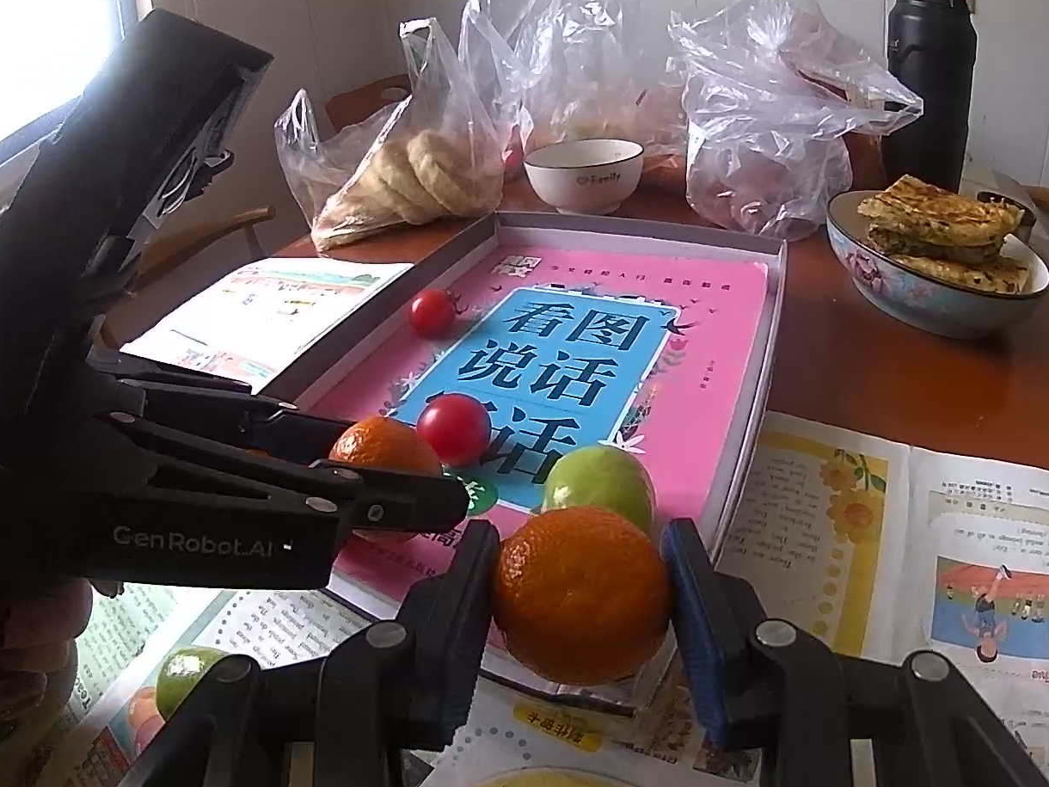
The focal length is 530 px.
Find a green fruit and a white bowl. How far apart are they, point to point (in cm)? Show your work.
Green fruit: at (605, 476), depth ≈ 16.4 cm
White bowl: at (581, 177), depth ≈ 42.8 cm
Difference in the image plane ≈ 21.3 cm
Depth difference = 42.8 − 16.4 = 26.4 cm
Total distance = √(difference in the image plane² + depth difference²) = √(21.3² + 26.4²) = 33.9 cm
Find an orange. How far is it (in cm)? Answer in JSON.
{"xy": [581, 585], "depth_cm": 9.4}
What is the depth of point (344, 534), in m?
0.102
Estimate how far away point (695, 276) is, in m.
0.340
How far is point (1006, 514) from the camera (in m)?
0.178
